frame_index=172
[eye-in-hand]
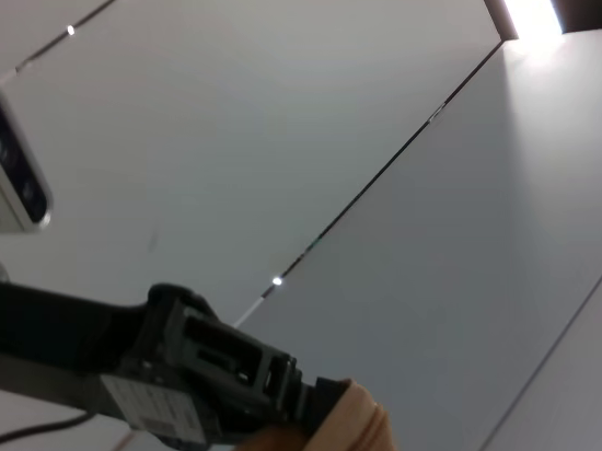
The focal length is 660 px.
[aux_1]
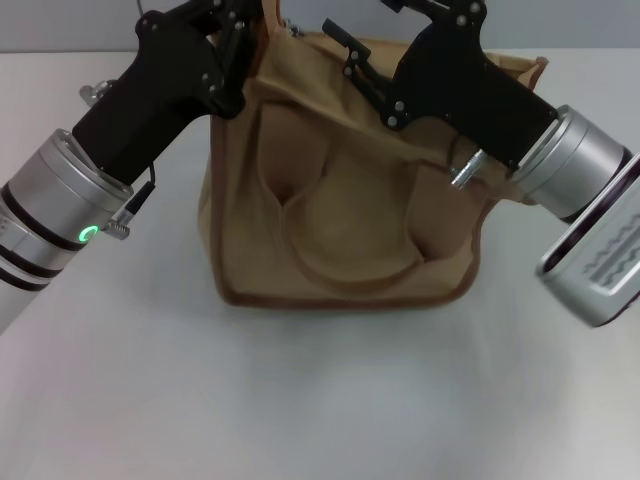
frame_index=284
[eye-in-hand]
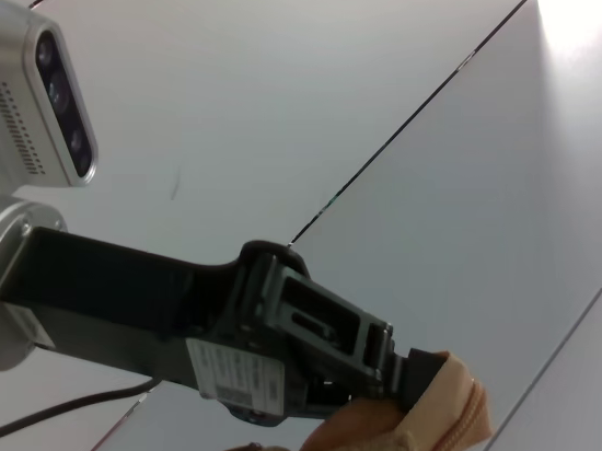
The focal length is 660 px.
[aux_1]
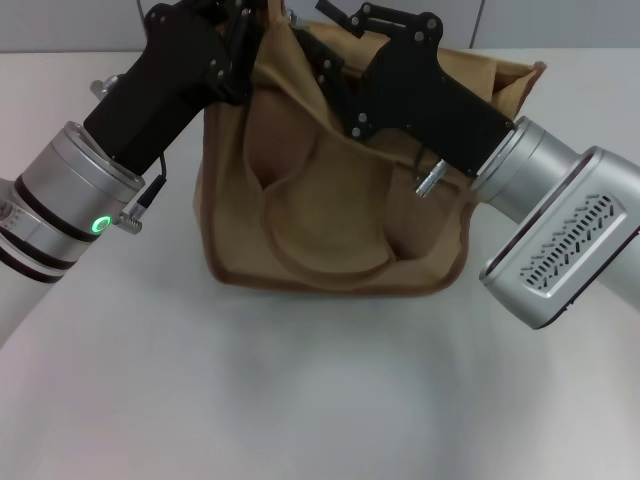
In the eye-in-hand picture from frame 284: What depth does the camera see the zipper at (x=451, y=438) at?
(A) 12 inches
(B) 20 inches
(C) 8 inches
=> (C) 8 inches
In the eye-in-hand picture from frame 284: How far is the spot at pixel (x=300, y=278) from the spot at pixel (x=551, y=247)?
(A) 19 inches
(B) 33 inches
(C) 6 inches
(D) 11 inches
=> (A) 19 inches
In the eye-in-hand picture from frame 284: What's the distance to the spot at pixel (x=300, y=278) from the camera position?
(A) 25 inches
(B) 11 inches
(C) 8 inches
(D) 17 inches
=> (C) 8 inches
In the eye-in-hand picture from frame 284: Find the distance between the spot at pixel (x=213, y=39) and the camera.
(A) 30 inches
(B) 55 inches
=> (A) 30 inches
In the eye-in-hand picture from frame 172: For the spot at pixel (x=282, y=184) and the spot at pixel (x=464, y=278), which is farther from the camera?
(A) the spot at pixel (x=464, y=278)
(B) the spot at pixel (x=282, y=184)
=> (B) the spot at pixel (x=282, y=184)
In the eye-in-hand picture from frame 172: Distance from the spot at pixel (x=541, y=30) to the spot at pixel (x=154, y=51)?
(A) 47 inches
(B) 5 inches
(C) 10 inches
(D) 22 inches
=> (D) 22 inches
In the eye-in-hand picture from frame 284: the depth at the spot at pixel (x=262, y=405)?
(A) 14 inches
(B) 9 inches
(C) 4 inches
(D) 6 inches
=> (B) 9 inches
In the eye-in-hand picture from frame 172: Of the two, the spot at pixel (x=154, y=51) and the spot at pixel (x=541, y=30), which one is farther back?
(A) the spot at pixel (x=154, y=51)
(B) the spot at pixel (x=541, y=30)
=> (B) the spot at pixel (x=541, y=30)
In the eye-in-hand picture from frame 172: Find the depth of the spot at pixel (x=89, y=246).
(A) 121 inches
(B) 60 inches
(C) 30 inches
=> (C) 30 inches
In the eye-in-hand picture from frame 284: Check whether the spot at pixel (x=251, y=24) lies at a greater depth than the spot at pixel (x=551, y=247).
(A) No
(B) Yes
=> (B) Yes
